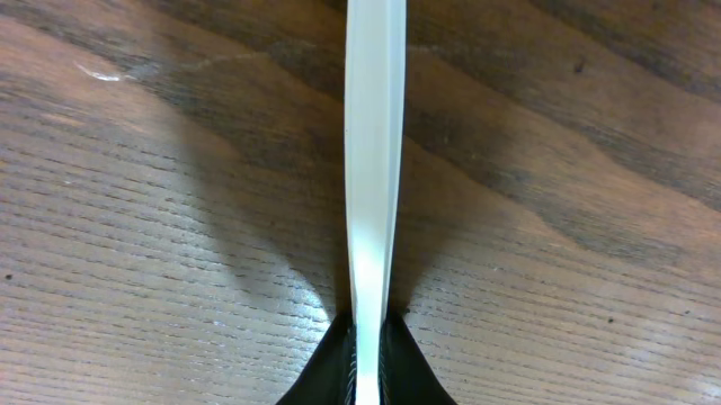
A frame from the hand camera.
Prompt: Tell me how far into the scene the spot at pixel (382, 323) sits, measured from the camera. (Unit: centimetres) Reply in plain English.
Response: Looking through the camera, the spot at pixel (382, 323) is about 8.6 cm away.

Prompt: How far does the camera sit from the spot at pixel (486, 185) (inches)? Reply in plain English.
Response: The spot at pixel (486, 185) has a depth from the camera of 3.0 in.

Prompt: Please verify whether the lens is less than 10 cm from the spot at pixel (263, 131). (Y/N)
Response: Y

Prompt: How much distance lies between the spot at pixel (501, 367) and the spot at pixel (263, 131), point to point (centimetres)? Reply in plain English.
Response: The direct distance between the spot at pixel (501, 367) and the spot at pixel (263, 131) works out to 9.5 cm.

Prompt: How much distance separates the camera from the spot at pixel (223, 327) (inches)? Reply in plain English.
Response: Seen from the camera, the spot at pixel (223, 327) lies at a depth of 3.7 in.

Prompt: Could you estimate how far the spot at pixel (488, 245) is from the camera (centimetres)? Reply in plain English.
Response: The estimated depth of the spot at pixel (488, 245) from the camera is 8.5 cm.

